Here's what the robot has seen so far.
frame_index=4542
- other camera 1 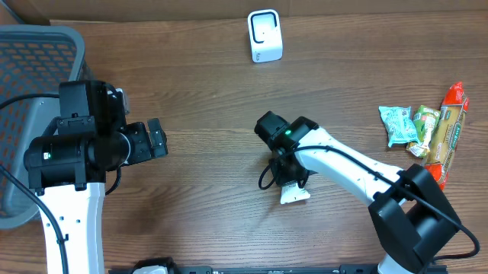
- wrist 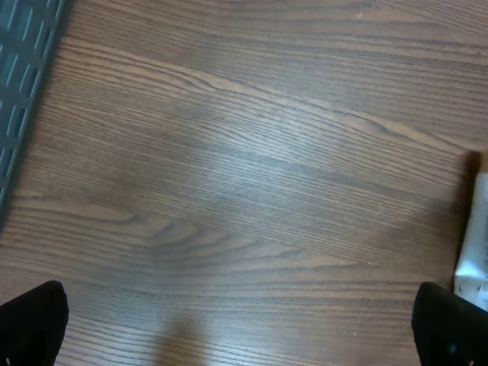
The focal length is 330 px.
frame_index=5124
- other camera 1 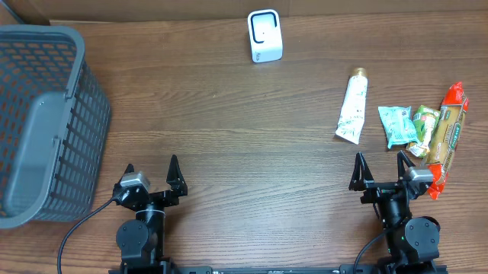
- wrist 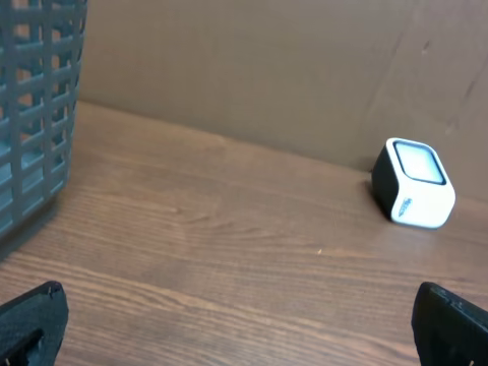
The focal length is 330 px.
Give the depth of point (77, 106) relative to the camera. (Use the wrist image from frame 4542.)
0.329 m.

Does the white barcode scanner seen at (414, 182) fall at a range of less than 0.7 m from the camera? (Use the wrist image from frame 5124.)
Yep.

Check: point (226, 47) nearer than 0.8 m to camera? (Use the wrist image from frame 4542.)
Yep.

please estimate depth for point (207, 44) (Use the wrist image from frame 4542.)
0.343 m.

